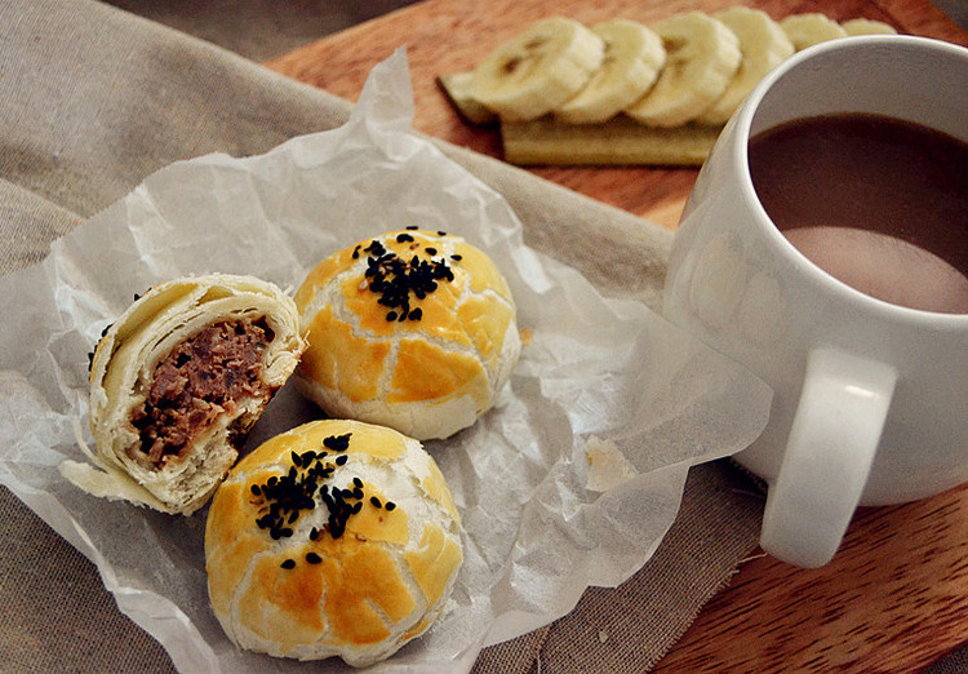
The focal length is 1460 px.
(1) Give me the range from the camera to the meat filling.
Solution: around 13.8 inches
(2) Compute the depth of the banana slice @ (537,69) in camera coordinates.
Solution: around 16.7 inches
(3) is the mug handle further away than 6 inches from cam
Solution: yes
